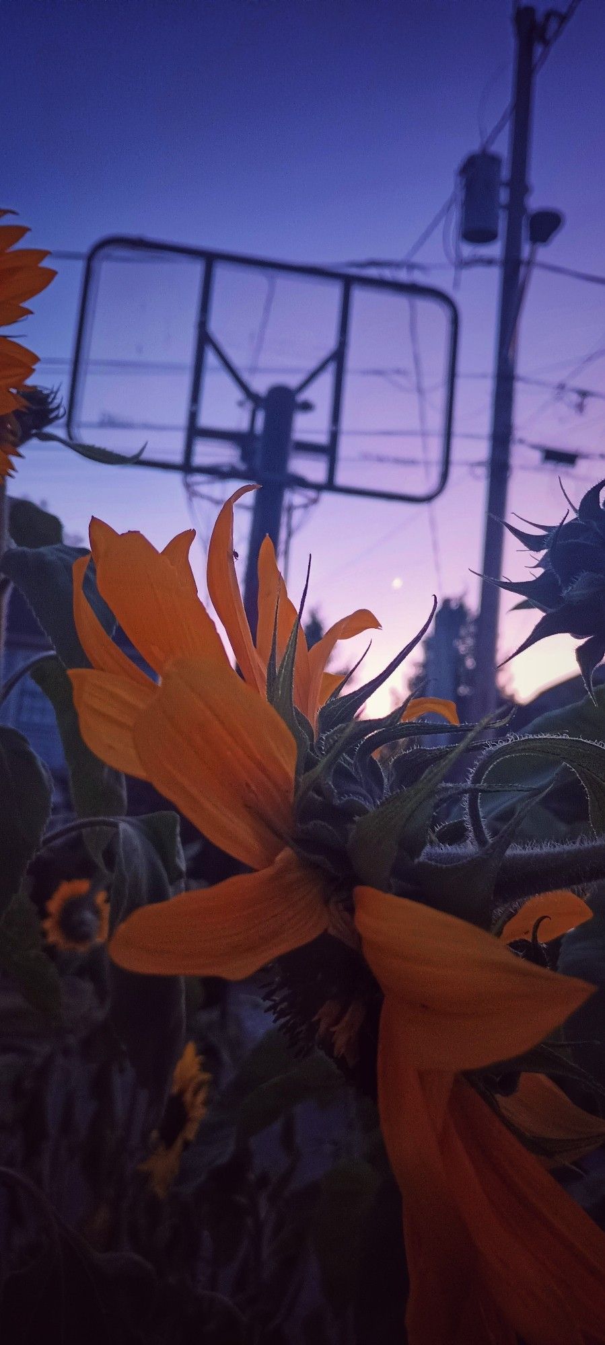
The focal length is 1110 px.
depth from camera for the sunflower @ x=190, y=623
38.3 cm
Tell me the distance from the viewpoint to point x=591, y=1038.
41.7 cm
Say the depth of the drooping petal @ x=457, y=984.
34.2 cm
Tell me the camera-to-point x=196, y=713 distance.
35.7 cm
